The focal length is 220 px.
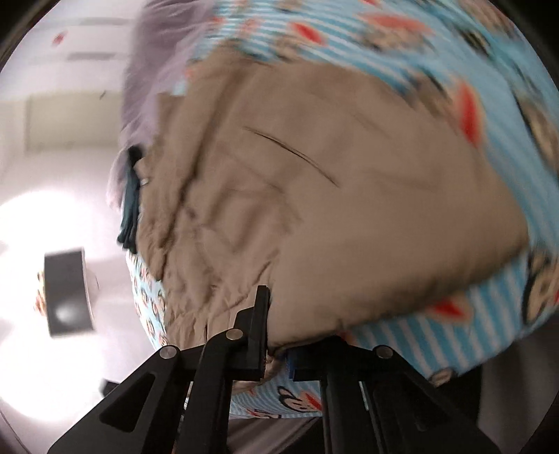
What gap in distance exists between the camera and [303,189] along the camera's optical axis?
0.571ft

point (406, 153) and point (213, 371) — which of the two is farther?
point (406, 153)

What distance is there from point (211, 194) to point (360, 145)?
0.596ft

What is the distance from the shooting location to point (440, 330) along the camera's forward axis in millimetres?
109

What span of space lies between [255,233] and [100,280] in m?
1.83

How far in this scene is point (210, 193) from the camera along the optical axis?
0.26m

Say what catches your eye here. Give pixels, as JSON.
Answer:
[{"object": "dark box", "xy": [68, 290]}]

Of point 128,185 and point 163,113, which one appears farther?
point 128,185

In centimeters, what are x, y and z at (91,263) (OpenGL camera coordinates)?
(-155.2, -21.3, -132.8)

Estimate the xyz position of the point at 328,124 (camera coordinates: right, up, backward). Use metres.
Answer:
(0.044, 0.092, -0.152)

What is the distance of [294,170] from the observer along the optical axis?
0.18 meters

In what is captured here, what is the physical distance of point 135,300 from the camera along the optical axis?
843 mm

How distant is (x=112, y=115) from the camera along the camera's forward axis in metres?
1.73

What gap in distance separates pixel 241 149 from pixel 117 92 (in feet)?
8.48

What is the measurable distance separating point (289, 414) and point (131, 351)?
1516 millimetres

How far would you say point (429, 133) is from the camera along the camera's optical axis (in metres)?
0.10

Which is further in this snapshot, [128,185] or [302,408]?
[128,185]

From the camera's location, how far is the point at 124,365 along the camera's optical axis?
3.481 ft
